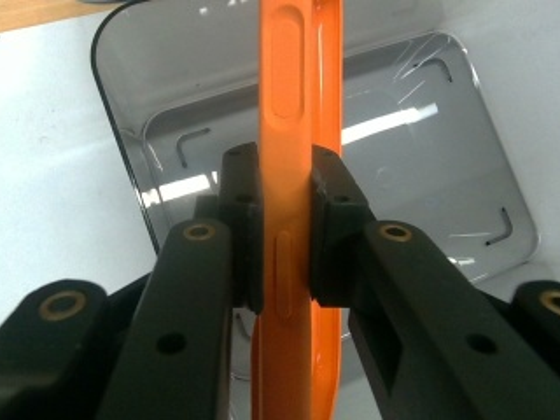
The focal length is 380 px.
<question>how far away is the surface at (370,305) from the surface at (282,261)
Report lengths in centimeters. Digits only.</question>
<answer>2.3</answer>
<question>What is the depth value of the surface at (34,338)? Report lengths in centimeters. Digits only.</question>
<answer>5.3</answer>
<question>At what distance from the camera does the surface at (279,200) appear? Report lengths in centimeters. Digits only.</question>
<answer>9.4</answer>
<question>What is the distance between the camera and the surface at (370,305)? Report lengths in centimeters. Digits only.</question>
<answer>8.0</answer>
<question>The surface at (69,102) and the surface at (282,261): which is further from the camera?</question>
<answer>surface at (69,102)</answer>
